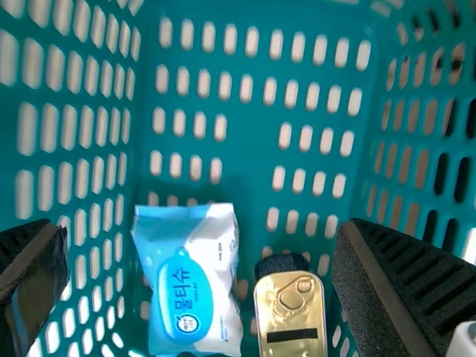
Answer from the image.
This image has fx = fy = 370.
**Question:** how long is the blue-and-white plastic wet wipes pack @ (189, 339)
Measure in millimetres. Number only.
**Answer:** 122

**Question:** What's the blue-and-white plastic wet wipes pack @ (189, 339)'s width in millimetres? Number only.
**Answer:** 69

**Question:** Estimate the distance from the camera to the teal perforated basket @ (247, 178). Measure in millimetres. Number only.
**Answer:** 328

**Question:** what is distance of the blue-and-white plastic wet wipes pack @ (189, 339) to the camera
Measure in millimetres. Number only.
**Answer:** 304

